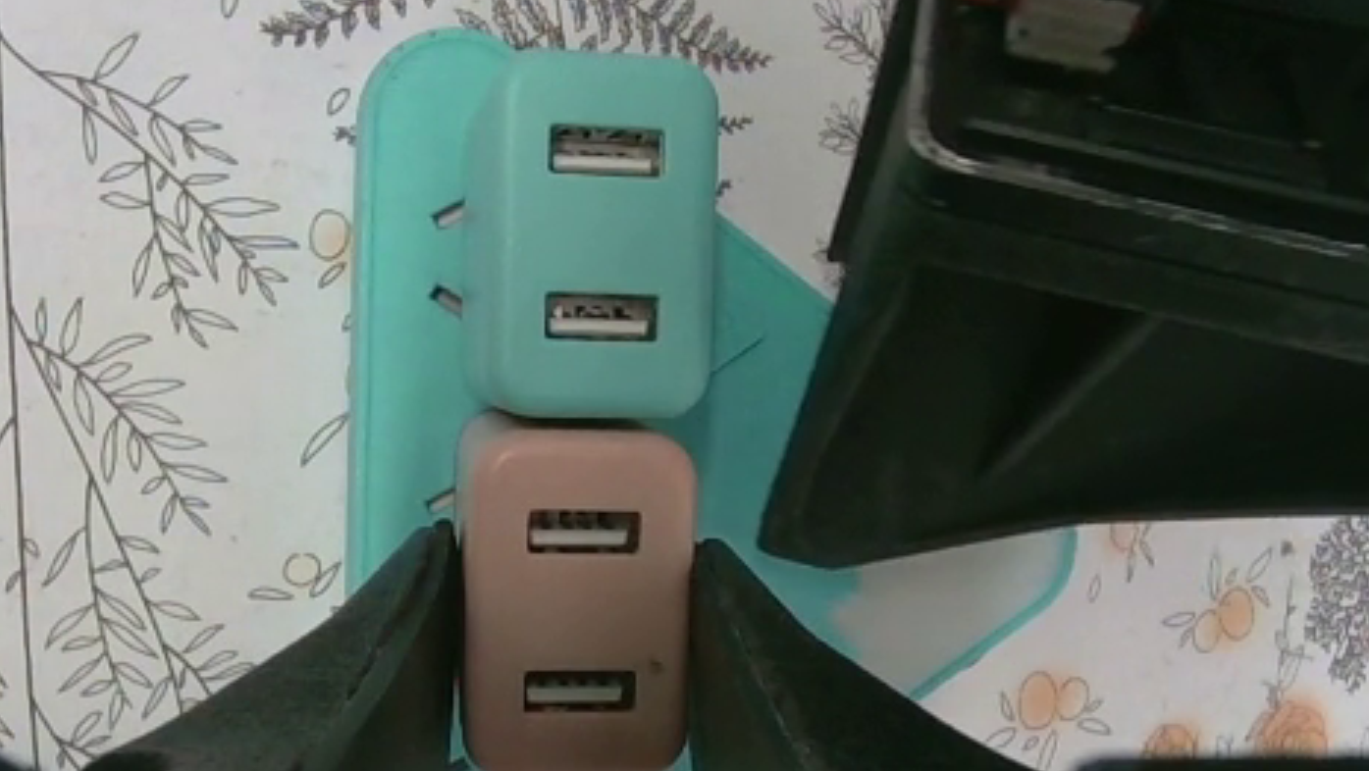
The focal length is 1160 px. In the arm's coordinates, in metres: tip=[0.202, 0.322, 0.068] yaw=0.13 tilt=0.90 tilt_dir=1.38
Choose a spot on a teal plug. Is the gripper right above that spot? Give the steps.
Teal plug: pixel (590, 210)
Where the gripper would land: (572, 562)
Error right in the image ≈ -0.005 m
Error up in the image ≈ 0.042 m
Image right, in the arm's axes = (cos(yaw), sin(yaw)) = (cos(0.13), sin(0.13)) = (0.992, 0.130)
Image up, in the arm's axes = (-sin(yaw), cos(yaw)) = (-0.130, 0.992)
Move = error right · image right + error up · image up = -0.005 · (0.992, 0.130) + 0.042 · (-0.130, 0.992) = (-0.010, 0.041) m
Target = tip + move = (0.202, 0.322) + (-0.010, 0.041) = (0.192, 0.363) m
Distance to move = √((-0.010)² + 0.041²) = 0.042 m
Lined up (within 0.02 m)? 0.042 ≥ 0.02, so no
